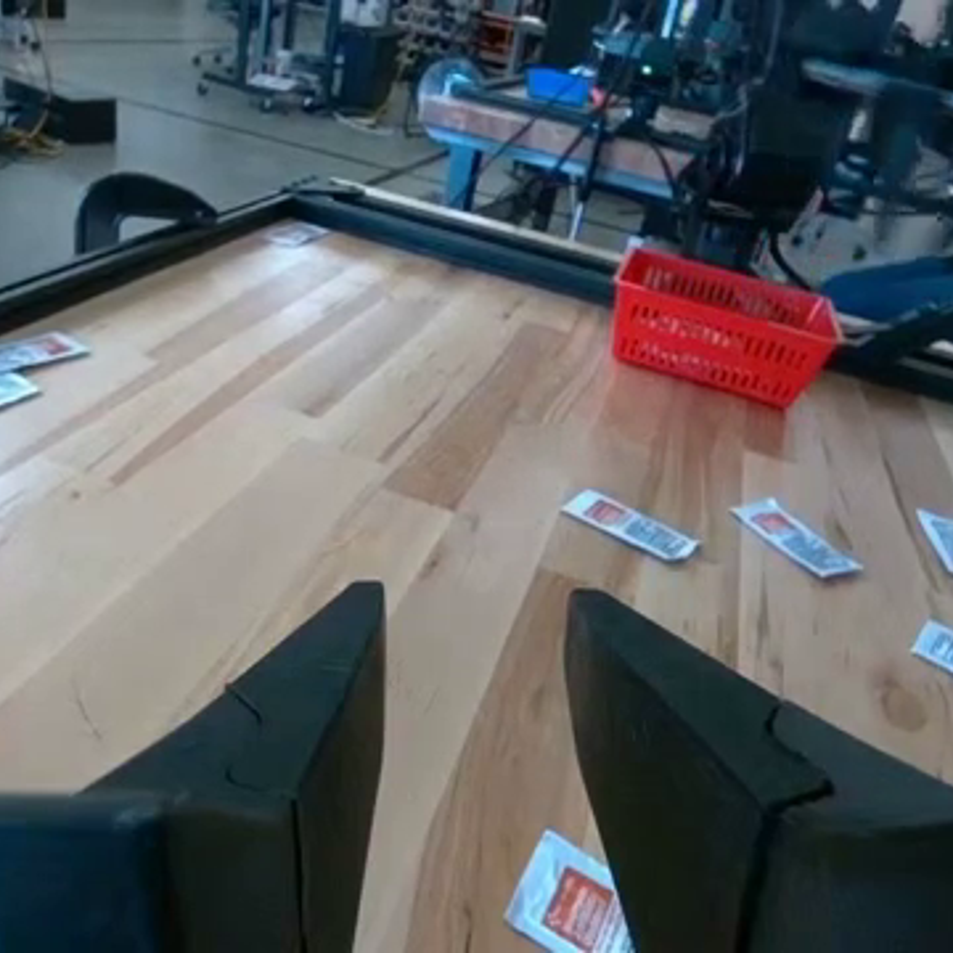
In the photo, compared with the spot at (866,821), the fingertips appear higher.
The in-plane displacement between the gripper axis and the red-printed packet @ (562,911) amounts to 3.1 cm to the right and 13.8 cm down.
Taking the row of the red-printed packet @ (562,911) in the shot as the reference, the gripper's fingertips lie above it.
